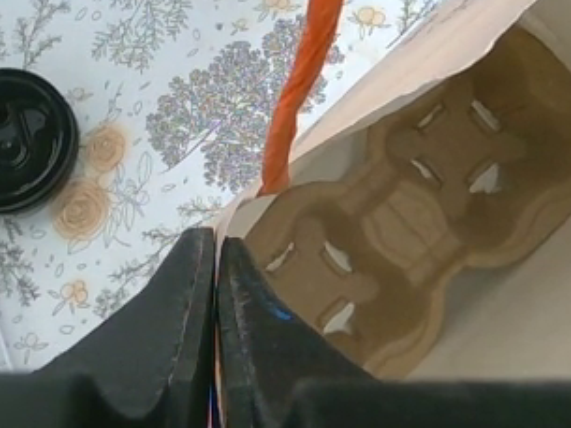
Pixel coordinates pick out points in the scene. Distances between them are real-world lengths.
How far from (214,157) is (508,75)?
0.570 feet

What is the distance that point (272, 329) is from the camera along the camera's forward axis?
0.307 feet

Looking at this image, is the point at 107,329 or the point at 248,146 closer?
the point at 107,329

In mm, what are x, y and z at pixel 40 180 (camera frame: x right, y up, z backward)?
(-146, 20, -426)

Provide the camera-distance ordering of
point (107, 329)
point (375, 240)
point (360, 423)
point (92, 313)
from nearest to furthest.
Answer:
point (360, 423)
point (107, 329)
point (375, 240)
point (92, 313)

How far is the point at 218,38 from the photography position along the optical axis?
457 mm

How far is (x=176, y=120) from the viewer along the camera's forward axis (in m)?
0.451

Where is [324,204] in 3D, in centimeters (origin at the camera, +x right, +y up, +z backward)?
(1.9, 0.5, -37.9)

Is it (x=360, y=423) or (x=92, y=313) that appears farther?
(x=92, y=313)

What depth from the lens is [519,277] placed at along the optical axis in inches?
14.71

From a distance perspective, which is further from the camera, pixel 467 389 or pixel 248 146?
pixel 248 146

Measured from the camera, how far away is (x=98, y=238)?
0.447m

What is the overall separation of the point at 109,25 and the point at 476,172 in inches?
9.92

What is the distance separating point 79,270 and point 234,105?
0.139m

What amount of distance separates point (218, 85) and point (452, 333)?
0.200 meters

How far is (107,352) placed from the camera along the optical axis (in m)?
0.084

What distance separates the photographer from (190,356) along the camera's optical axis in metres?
0.085

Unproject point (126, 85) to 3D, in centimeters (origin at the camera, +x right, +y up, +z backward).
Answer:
(-10.2, 8.3, -46.1)

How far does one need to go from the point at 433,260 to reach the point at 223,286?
0.277 m

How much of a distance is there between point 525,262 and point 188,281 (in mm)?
298

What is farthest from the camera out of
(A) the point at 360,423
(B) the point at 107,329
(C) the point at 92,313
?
(C) the point at 92,313

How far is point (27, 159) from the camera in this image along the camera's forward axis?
441mm

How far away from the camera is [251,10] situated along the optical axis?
1.497ft
